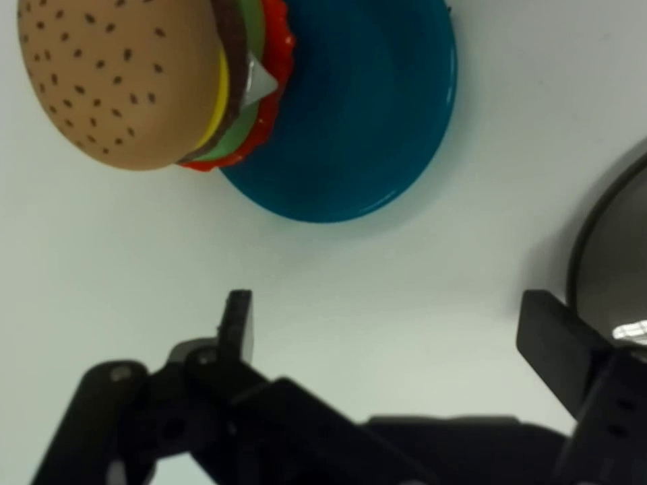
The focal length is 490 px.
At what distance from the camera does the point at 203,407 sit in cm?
10.9

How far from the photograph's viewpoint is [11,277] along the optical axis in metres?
0.282

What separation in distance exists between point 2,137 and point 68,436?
220 millimetres

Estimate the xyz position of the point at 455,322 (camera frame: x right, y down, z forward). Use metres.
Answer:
(0.050, 0.031, 0.193)

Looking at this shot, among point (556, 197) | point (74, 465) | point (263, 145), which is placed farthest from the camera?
point (263, 145)

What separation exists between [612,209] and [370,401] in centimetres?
12.0

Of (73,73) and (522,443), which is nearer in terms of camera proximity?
(522,443)

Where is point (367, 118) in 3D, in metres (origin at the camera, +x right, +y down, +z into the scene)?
(0.015, -0.043, 0.173)

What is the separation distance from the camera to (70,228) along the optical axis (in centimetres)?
25.0

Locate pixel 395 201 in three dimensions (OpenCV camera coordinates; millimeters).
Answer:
(26, -15, 185)

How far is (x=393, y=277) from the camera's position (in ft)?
0.641

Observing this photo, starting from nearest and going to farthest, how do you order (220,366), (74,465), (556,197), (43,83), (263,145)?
(74,465) < (220,366) < (43,83) < (556,197) < (263,145)

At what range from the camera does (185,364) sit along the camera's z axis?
11.1cm

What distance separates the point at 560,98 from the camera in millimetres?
157

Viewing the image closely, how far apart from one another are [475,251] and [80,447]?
14.1 centimetres

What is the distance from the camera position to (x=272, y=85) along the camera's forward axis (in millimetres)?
153

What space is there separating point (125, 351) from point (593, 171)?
23.5 centimetres

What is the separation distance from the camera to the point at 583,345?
131 millimetres

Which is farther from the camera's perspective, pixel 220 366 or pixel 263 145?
pixel 263 145

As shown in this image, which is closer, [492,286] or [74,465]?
[74,465]

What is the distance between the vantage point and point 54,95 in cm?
13.2

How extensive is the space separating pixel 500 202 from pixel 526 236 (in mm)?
15

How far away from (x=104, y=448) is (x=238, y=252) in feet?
0.449
